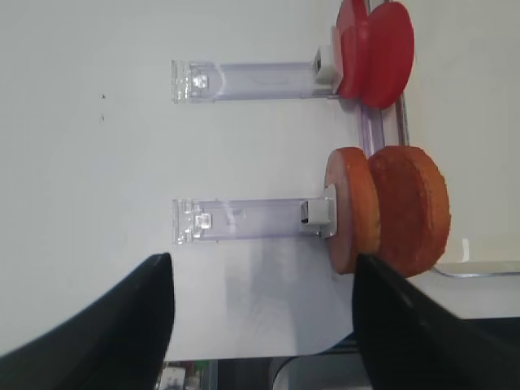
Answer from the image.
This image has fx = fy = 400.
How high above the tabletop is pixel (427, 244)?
Its height is 0.09 m.

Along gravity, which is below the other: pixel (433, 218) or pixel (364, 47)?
Pixel (364, 47) is lower.

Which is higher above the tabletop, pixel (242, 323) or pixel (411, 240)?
It's pixel (411, 240).

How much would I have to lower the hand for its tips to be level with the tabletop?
The drop is 0.22 m.

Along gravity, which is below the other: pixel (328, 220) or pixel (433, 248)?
Pixel (328, 220) is lower.

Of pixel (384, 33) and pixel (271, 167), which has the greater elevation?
It's pixel (384, 33).

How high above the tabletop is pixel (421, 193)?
It's 0.09 m up.

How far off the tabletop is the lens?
It's 0.34 m up.

